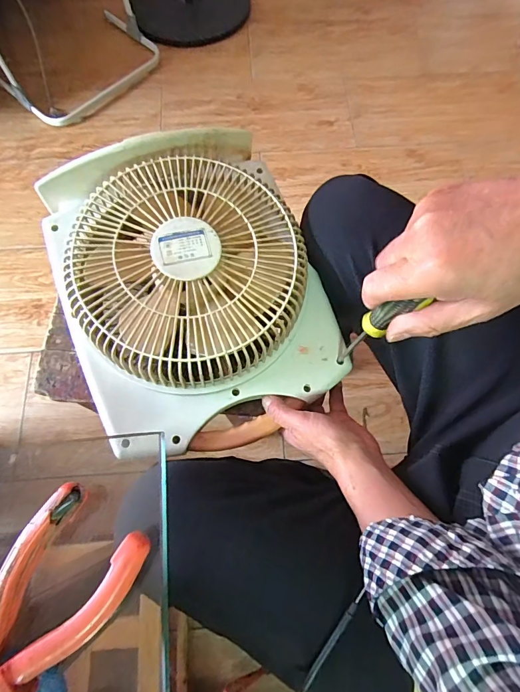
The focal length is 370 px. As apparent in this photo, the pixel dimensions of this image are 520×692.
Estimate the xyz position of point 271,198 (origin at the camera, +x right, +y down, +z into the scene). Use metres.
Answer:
(0.013, -0.169, 0.427)

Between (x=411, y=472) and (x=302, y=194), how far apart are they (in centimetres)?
85.3

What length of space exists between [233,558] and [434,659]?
15.3cm

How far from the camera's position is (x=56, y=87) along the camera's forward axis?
117.3cm

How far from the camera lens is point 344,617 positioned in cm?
28.9

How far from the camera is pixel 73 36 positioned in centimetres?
119.8

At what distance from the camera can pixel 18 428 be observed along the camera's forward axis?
0.822m

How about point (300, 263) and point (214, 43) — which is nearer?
point (300, 263)

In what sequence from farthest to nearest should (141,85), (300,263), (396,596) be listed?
(141,85) → (300,263) → (396,596)

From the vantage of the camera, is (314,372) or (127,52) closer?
(314,372)

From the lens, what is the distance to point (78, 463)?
782 mm

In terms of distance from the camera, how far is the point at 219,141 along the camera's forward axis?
1.605 ft

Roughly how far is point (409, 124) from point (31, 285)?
3.692 ft

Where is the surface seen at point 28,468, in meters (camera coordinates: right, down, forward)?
(-0.483, 0.256, 0.783)

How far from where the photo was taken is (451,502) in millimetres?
338

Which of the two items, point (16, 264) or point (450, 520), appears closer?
point (450, 520)

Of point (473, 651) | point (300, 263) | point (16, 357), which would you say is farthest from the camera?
point (16, 357)

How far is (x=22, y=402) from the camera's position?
2.766ft

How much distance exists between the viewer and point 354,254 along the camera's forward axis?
402 mm

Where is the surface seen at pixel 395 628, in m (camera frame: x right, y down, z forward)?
(0.098, 0.205, 0.271)

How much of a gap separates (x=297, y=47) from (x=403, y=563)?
1.451 metres

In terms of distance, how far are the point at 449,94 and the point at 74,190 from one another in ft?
3.830

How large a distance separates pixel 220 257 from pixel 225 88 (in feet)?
3.327
